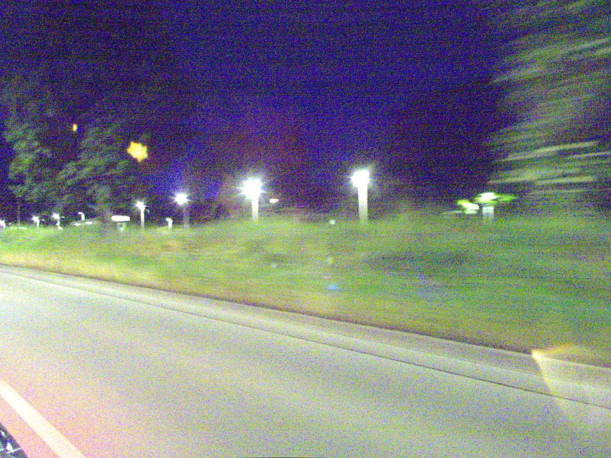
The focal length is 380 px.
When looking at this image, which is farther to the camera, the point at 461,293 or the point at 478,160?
the point at 478,160

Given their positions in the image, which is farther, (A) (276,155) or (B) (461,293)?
(A) (276,155)

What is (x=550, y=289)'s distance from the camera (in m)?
5.45

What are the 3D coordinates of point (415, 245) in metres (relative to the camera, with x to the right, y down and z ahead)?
(2.16, 0.32, 7.62)

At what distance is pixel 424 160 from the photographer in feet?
83.1

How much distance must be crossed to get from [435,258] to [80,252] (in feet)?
40.4

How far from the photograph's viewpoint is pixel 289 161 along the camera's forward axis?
42.7 metres

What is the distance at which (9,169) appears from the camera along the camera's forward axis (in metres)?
19.0

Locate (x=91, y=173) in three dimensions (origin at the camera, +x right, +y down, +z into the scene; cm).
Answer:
(-954, -240, 1649)

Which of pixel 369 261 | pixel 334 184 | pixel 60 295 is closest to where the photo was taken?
pixel 369 261

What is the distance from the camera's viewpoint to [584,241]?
20.0 ft

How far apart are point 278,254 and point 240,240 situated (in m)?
1.79

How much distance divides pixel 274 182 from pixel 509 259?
113 ft

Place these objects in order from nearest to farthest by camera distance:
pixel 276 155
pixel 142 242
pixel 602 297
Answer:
pixel 602 297
pixel 142 242
pixel 276 155

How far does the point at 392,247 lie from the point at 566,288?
10.3 feet

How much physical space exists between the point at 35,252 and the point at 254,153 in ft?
68.6

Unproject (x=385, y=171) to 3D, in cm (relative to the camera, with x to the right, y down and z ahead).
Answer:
(586, -409, 2837)

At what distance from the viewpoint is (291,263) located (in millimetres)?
8733

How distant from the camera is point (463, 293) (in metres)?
5.99

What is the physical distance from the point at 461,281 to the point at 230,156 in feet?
98.6

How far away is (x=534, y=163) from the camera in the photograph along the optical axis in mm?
6120

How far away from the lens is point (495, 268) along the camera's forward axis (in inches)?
242
